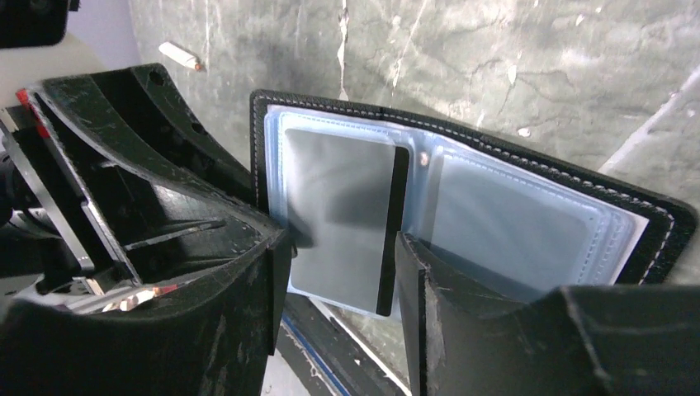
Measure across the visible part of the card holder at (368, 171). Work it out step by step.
Physical size ≈ 14.9 cm
Edge pixels: (255, 191), (674, 260)
Apparent size = √((674 − 255)² + (260 − 191)²) = 425 px
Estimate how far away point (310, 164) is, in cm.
15.2
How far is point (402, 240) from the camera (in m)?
0.13
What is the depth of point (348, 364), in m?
0.24
